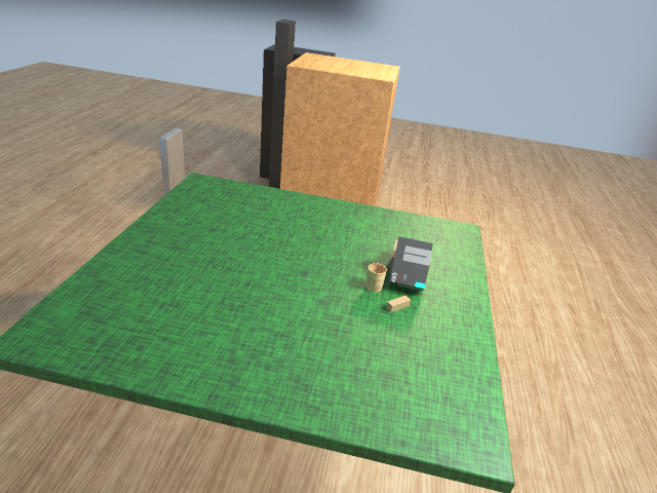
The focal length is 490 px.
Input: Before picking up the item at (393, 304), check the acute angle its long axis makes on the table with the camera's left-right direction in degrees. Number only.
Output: 32
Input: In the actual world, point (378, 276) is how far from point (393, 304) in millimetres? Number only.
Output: 78
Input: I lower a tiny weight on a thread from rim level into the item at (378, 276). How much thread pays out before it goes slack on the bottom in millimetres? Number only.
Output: 54
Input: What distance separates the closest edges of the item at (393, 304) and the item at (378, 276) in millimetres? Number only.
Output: 55
